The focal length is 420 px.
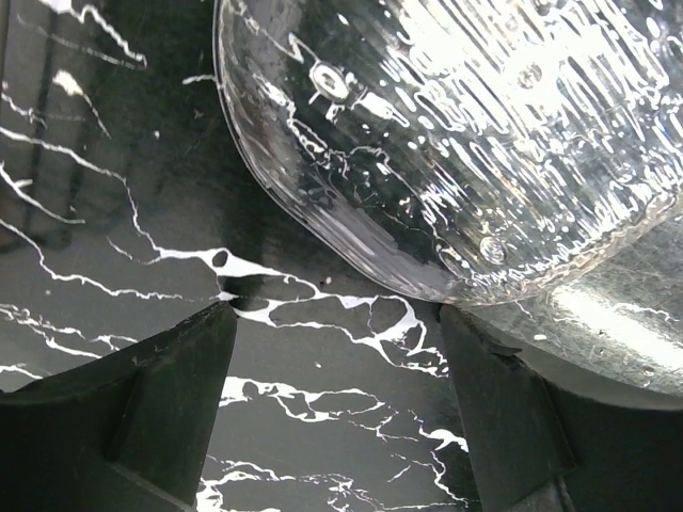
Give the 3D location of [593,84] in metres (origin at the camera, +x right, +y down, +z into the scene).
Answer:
(0.067, -0.047, 0.110)

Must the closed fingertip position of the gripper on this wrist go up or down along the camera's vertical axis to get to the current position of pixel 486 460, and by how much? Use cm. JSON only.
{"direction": "down", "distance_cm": 3.2}

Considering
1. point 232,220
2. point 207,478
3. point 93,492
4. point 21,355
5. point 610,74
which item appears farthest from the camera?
point 207,478

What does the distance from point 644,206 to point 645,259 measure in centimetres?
2.6

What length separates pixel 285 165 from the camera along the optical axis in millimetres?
125

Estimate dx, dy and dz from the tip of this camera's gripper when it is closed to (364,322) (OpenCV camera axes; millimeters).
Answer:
(10, 4, 5)

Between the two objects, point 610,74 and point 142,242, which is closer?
point 610,74

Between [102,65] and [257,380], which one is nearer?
[102,65]

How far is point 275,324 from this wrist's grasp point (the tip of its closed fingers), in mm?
24

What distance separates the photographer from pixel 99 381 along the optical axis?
77mm

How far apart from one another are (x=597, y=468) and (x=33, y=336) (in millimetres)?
186

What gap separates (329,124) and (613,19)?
0.077 meters

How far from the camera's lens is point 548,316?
15.3 centimetres

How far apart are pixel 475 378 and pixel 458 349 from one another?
1.7 cm

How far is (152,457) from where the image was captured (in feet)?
0.285

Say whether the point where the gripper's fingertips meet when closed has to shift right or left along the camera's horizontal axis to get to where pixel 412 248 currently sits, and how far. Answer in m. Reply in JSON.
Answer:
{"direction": "right", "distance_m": 0.024}

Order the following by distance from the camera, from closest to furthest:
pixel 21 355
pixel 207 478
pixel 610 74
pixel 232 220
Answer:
pixel 610 74
pixel 232 220
pixel 21 355
pixel 207 478

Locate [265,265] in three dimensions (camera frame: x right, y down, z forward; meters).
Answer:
(-0.027, 0.002, 0.143)

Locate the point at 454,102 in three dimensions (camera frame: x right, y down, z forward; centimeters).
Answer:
(3.1, -4.3, 11.4)

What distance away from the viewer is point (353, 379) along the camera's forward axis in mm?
168

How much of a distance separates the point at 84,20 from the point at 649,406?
14.8cm

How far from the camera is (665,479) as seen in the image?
5.3 centimetres

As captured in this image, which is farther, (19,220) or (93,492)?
(19,220)

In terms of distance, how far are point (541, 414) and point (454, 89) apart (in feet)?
0.274

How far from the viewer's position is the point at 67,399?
62 millimetres

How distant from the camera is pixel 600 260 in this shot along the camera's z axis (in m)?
0.138

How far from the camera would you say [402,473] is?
0.649ft
